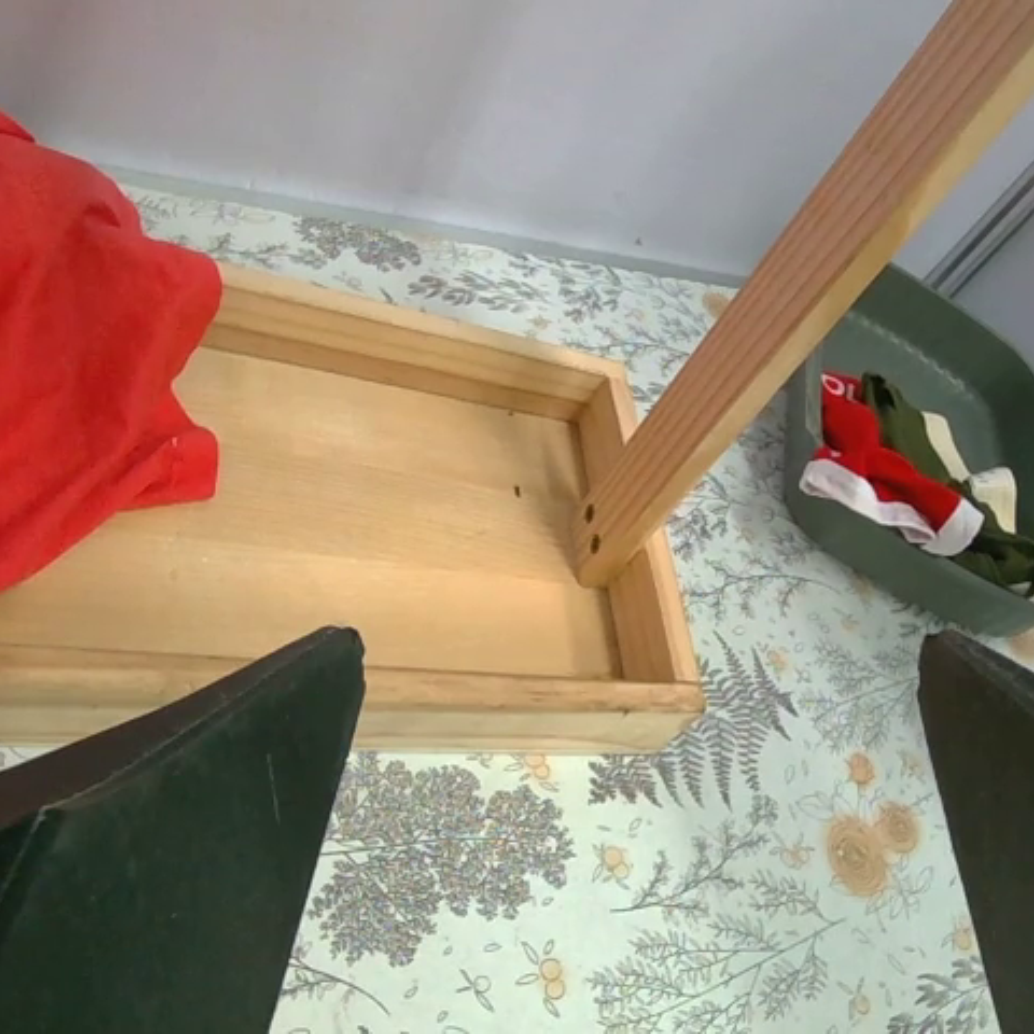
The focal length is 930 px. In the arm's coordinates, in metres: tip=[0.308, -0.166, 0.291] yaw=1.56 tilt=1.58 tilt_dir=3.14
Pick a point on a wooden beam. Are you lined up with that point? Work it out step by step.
Wooden beam: at (996, 44)
Where the gripper would land, going straight down: (266, 1011)
Offset right in the picture ≈ 0.100 m
Offset up in the picture ≈ 0.237 m
Picture right, in the arm's axes = (cos(yaw), sin(yaw)) = (cos(1.56), sin(1.56)) = (0.011, 1.000)
Picture up, in the arm's axes = (-sin(yaw), cos(yaw)) = (-1.000, 0.011)
Move = offset right × picture right + offset up × picture up = 0.100 × (0.011, 1.000) + 0.237 × (-1.000, 0.011) = (-0.236, 0.103) m
New position = tip + move = (0.308, -0.166) + (-0.236, 0.103) = (0.072, -0.063) m
Length of the move = √((-0.236)² + 0.103²) = 0.257 m
Lined up (within 0.02 m)? 0.257 ≥ 0.02, so no
